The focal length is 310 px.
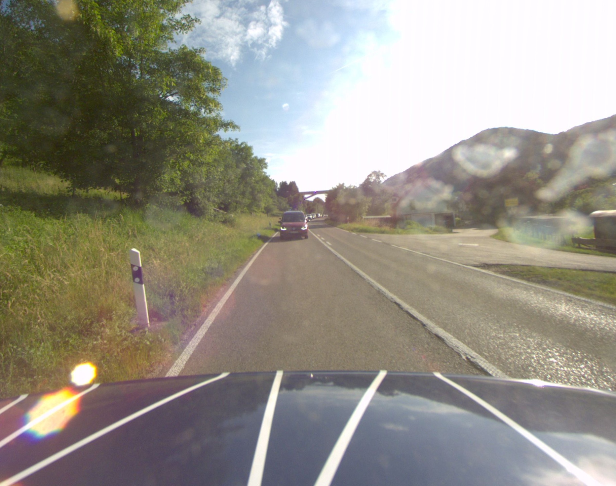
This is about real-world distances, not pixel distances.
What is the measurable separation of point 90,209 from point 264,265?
7433 mm

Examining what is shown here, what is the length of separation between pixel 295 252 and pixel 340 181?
63595mm

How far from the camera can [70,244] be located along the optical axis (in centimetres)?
721

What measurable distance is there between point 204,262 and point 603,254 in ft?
52.3

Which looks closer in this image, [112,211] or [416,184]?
[112,211]

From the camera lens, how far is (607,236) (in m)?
15.7

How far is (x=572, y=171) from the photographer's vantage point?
7821 centimetres

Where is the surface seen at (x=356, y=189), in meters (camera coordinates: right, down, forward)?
(6.70, -7.69, 44.11)

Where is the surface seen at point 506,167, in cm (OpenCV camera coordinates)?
(3196, -1257, 5228)

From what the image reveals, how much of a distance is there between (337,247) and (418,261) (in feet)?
16.4

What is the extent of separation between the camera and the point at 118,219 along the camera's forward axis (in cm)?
1121

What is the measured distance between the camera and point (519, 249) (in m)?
15.0

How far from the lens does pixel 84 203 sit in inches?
482

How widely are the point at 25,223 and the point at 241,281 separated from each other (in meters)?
6.04

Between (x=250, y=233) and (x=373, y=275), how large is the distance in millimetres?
13533

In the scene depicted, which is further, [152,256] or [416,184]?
[416,184]

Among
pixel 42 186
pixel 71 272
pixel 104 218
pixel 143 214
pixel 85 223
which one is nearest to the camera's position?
pixel 71 272

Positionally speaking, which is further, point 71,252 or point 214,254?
point 214,254

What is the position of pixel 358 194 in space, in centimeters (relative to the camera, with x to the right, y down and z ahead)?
(624, -628, 3960)

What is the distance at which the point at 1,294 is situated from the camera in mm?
4154

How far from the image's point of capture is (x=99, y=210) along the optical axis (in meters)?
11.8

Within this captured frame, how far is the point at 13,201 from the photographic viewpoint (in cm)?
839

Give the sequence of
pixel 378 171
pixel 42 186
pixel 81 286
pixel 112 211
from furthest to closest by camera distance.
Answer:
pixel 378 171 > pixel 42 186 > pixel 112 211 > pixel 81 286
